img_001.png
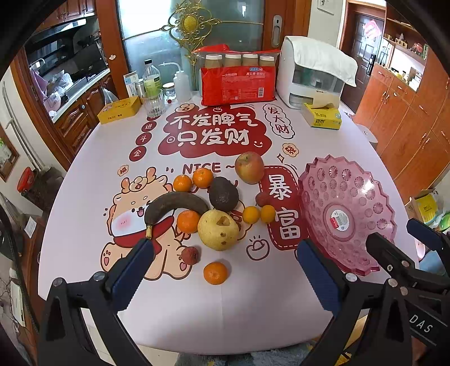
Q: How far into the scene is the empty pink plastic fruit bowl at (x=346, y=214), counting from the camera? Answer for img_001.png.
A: 33.4 cm.
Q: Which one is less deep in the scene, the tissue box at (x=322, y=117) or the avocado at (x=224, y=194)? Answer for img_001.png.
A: The avocado.
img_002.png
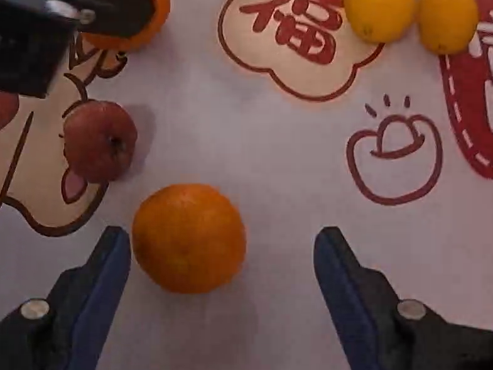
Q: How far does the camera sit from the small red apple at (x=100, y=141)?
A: 14.3 cm.
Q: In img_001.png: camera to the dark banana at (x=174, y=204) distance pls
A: 33.7 cm.
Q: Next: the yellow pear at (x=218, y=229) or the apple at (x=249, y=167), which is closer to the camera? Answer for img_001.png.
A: The yellow pear.
